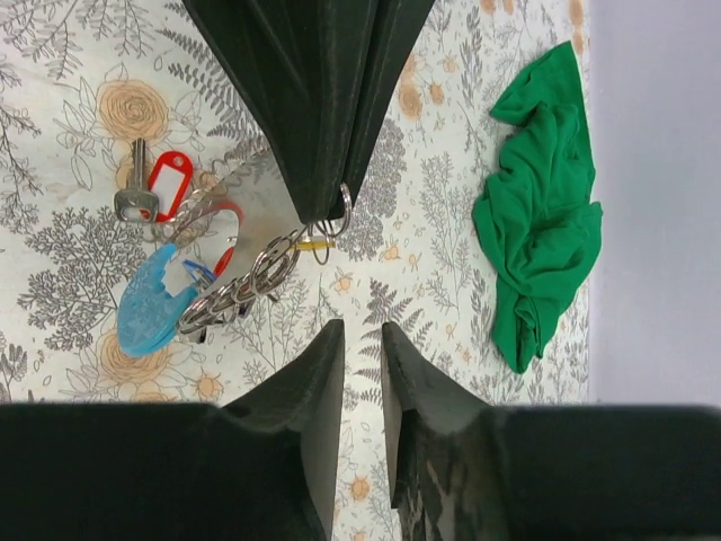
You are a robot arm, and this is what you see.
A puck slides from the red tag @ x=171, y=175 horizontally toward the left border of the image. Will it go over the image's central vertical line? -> no
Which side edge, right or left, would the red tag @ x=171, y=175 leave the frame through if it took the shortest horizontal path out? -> left
